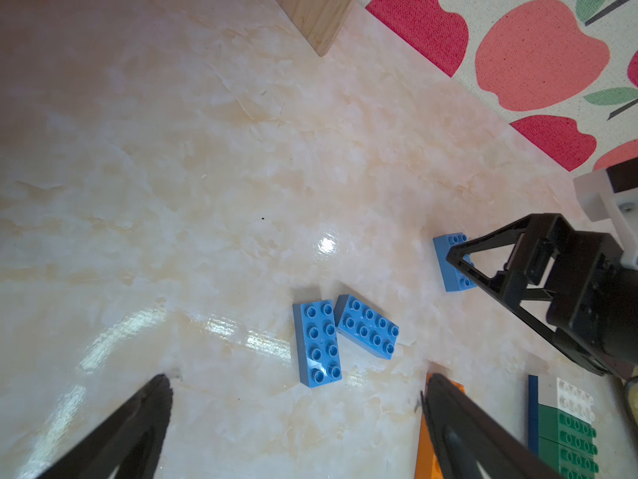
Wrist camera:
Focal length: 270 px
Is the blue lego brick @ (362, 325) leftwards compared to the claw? No.
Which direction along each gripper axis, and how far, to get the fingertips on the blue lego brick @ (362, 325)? Right by 2.3 inches, down by 3.8 inches, forward by 4.9 inches.
